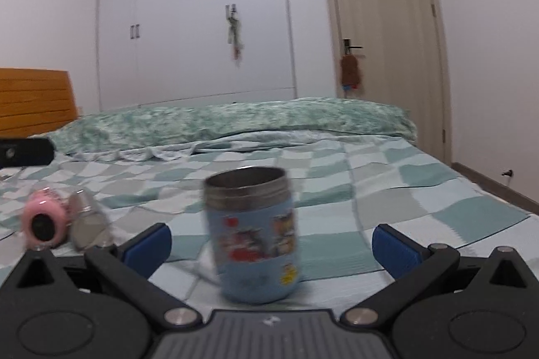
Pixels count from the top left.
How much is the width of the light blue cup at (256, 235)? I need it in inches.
Maybe 3.0 inches.

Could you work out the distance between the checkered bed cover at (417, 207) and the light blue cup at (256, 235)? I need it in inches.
approx 10.8 inches

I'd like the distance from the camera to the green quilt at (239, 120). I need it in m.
The green quilt at (239, 120) sits about 1.140 metres away.

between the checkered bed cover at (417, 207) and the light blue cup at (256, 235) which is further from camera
The checkered bed cover.

